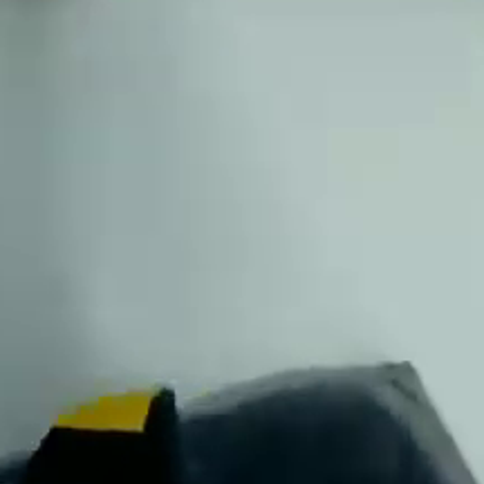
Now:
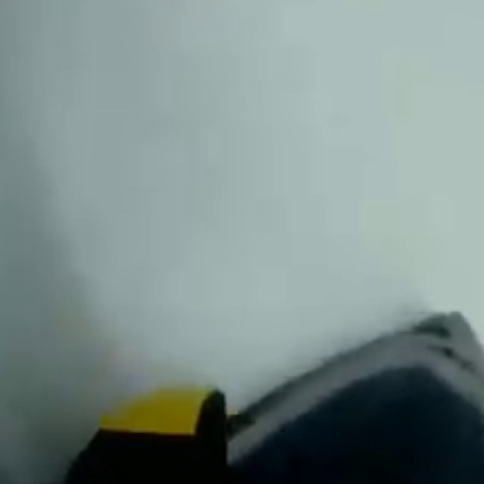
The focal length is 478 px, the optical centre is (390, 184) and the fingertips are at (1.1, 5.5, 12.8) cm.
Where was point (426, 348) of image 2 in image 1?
[373, 376]
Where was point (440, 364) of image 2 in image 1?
[383, 388]
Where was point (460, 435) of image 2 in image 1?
[394, 452]
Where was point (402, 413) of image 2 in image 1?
[345, 426]
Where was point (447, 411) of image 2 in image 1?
[383, 427]
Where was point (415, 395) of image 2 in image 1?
[356, 408]
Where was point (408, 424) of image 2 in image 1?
[350, 437]
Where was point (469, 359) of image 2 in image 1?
[412, 391]
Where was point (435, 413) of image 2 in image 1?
[373, 428]
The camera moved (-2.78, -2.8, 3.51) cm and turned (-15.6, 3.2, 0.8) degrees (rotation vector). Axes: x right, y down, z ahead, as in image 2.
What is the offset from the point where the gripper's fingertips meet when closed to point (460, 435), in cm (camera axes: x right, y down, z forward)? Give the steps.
Match in image 1: (394, 452)
Lens distortion: large, but it mostly cancels out here
With the camera's turn undone = (394, 452) rotated by (15.6, -3.2, -0.8) degrees = (371, 301)
Disparity in y = 301 − 435 = -134 px
Pixels from centre = 301 − 184 = 117 px
Depth = (focal length × move down − pixels from centre × move ahead) / disparity = (478 × (-2.8) − 117 × 3.51) / (-134) = (-1338.4 − 410.67) / (-134) = -1749.07 / (-134) = 13.1 cm
Right of the camera ≈ 2.1 cm
Down from the camera ≈ 7.7 cm
From the fingertips = (right, down, depth) − fingertips = (2.1, 7.7, 13.1) − (1.1, 5.5, 12.8) = (1.0, 2.2, 0.3) cm
Between the fingers? no
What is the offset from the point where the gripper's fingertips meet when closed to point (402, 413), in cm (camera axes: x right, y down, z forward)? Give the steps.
Match in image 1: (345, 426)
Lens distortion: large, but it mostly cancels out here
With the camera's turn undone = (345, 426) rotated by (15.6, -3.2, -0.8) degrees = (325, 281)
Disparity in y = 281 − 413 = -132 px
Pixels from centre = 281 − 184 = 97 px
Depth = (focal length × move down − pixels from centre × move ahead) / disparity = (478 × (-2.8) − 97 × 3.51) / (-132) = (-1338.4 − 340.47) / (-132) = -1678.87 / (-132) = 12.7 cm
Right of the camera ≈ 0.3 cm
Down from the camera ≈ 6.6 cm
From the fingertips = (right, down, depth) − fingertips = (0.3, 6.6, 12.7) − (1.1, 5.5, 12.8) = (-0.8, 1.1, -0.1) cm
Between the fingers? maybe
